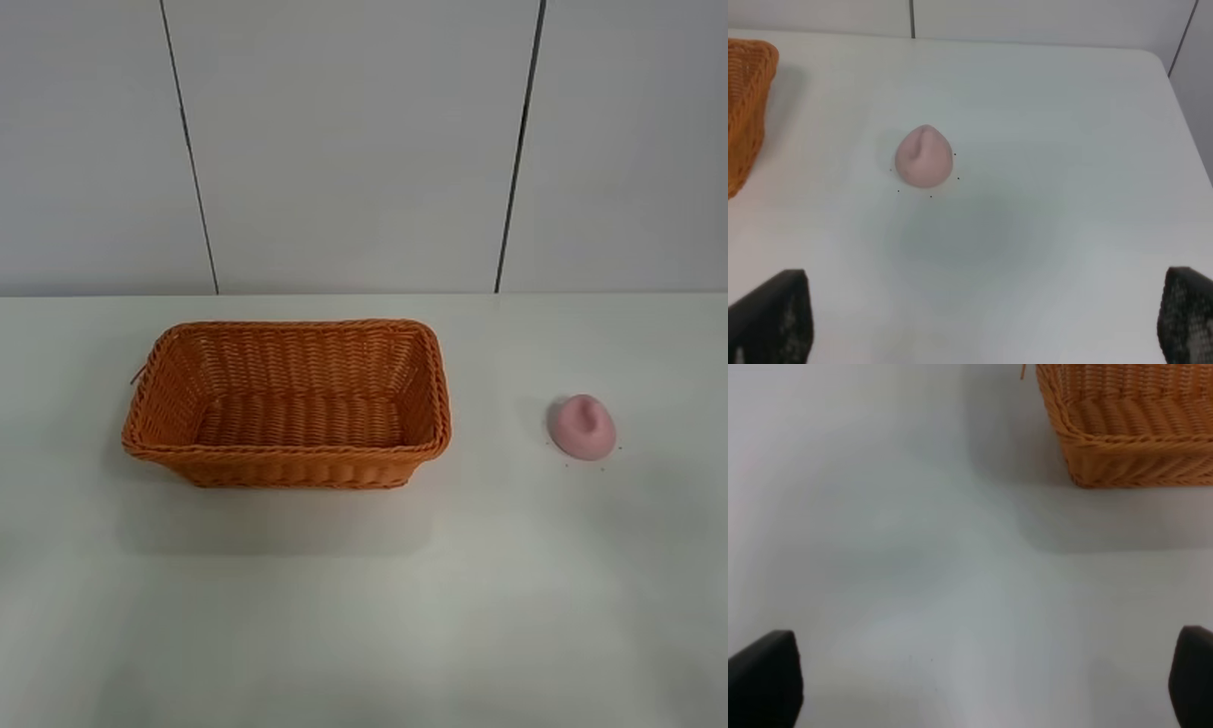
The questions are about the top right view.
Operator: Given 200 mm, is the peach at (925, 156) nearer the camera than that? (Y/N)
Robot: N
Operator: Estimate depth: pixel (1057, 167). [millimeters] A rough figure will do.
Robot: Roughly 501 mm from the viewpoint.
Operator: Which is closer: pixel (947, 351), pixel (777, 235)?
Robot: Pixel (947, 351) is closest.
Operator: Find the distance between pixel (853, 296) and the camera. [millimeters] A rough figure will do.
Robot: About 396 mm.
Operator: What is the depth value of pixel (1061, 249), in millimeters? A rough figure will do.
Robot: 431 mm or so.
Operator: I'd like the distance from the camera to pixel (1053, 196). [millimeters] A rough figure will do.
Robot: 475 mm, roughly.
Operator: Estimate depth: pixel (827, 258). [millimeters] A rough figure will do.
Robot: Around 421 mm.
